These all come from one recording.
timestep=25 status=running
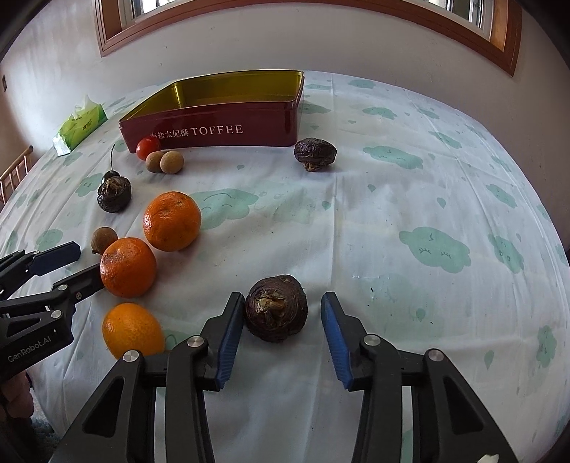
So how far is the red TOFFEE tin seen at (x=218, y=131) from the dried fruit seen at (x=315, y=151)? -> 110 mm.
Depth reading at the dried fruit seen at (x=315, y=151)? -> 182 mm.
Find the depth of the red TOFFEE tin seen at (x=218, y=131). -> 215 mm.
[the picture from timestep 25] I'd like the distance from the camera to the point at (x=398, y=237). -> 154 mm.
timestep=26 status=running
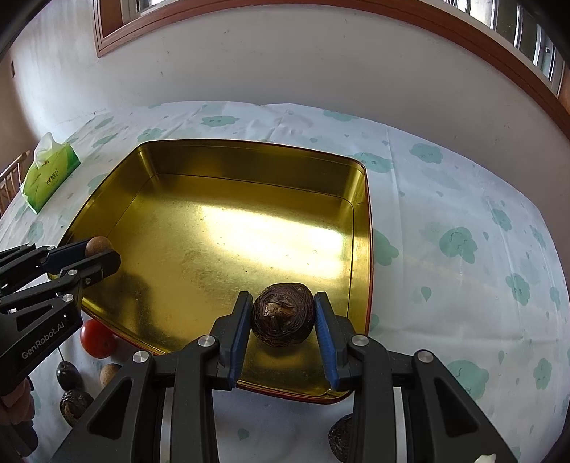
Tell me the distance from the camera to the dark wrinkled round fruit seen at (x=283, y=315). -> 102 mm.
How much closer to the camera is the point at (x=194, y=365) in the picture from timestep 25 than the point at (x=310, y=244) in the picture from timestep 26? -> 123 mm.
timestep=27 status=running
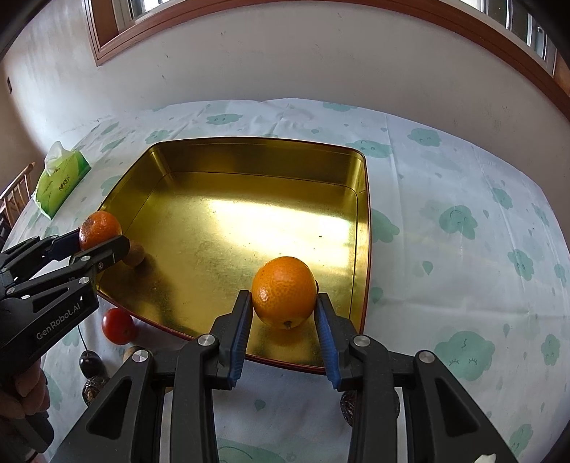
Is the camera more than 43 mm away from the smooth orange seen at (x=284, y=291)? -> Yes.
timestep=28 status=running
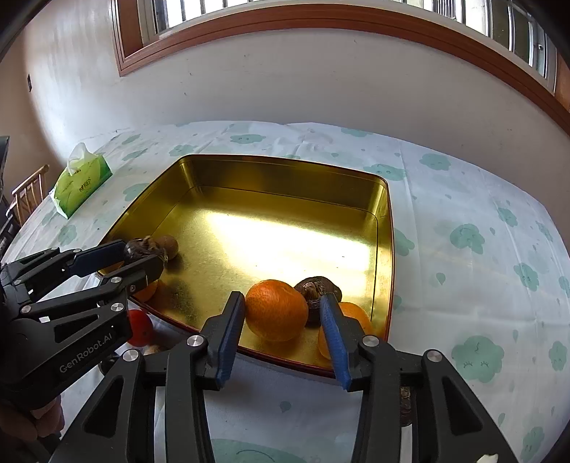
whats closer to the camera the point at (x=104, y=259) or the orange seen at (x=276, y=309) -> The orange seen at (x=276, y=309).
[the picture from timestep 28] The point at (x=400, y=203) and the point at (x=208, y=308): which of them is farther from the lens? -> The point at (x=400, y=203).
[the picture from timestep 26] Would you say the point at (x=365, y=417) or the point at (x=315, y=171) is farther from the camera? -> The point at (x=315, y=171).
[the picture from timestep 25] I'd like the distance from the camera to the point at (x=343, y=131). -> 252 mm.
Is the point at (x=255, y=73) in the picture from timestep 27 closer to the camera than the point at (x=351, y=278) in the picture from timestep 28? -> No.
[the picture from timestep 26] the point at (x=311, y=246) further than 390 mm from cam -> No.
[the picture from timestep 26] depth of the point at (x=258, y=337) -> 107 mm.
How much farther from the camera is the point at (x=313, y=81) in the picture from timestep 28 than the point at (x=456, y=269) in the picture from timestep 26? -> 274 mm.
